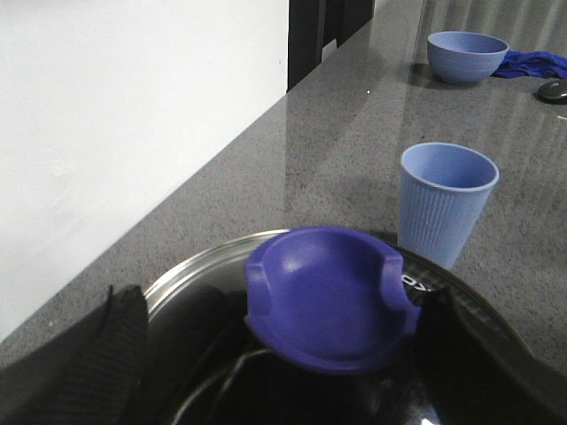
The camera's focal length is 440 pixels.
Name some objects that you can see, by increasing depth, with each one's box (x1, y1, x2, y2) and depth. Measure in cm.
1. light blue cup: [398, 143, 499, 269]; 36.7 cm
2. light blue bowl: [427, 31, 509, 85]; 80.5 cm
3. blue cloth: [493, 50, 567, 78]; 90.7 cm

